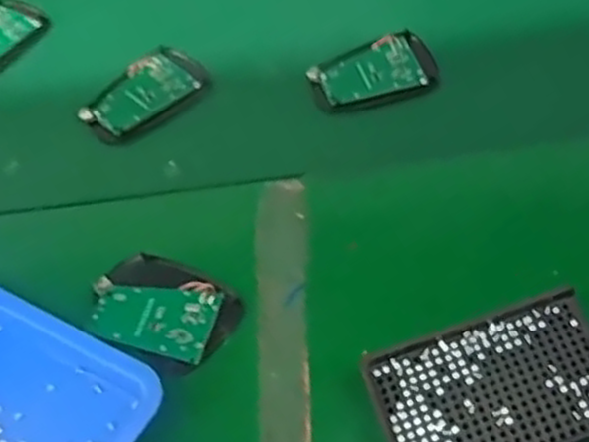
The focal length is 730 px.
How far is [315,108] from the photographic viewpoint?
575 mm

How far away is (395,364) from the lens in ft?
1.39

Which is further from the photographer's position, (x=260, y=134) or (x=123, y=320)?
(x=260, y=134)

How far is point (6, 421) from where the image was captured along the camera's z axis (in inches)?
18.45

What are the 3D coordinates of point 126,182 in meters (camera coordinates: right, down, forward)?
(-0.122, -0.028, 0.578)

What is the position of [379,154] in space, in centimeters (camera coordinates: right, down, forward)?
(6.5, -4.9, 54.6)

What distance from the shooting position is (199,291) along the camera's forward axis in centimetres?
49.2

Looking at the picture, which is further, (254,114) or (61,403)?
(254,114)

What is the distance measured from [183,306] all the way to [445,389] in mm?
180

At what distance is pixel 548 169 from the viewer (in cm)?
49.9

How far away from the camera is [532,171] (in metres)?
0.50

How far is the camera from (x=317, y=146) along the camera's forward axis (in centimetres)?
55.0

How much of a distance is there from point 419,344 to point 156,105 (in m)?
0.30

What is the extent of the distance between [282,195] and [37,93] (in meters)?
0.24

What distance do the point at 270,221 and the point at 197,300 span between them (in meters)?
0.07

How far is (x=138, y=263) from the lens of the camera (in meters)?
0.51

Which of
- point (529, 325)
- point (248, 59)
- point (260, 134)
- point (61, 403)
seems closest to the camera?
point (529, 325)

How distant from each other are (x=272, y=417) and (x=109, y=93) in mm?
315

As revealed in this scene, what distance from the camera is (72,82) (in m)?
0.64

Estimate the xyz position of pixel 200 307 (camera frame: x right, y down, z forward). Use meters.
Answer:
(-0.058, 0.056, 0.485)

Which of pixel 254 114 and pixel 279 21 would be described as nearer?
pixel 254 114

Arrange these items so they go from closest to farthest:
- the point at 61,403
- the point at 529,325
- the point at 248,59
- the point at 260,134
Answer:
the point at 529,325 → the point at 61,403 → the point at 260,134 → the point at 248,59

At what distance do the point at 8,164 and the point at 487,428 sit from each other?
1.389 ft
